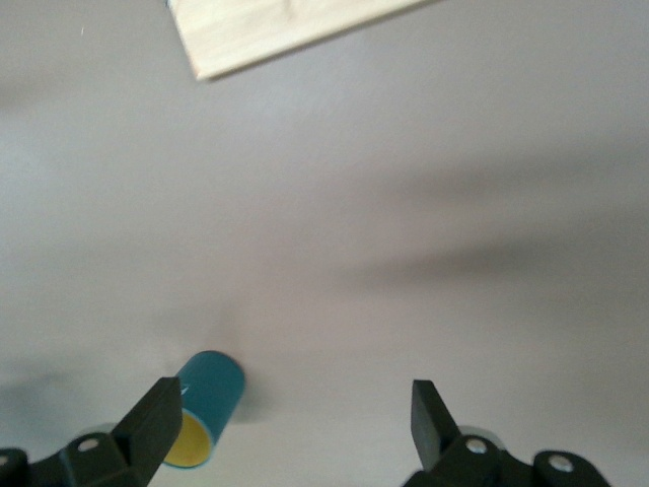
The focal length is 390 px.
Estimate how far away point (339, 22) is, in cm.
31.0
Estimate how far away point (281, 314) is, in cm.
42.1
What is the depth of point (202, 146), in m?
0.377
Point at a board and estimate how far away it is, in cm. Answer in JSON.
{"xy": [285, 30], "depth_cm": 31.8}
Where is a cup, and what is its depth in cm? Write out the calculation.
Pixel: (208, 407)
Endpoints: (197, 467), (215, 351)
Size in pixels = √((215 − 197)² + (467 − 351)²) = 117 px
True size ≈ 11.7 cm
Depth = focal length × true size ÷ size in pixels = 390 × 11.7 ÷ 117 = 39.0 cm
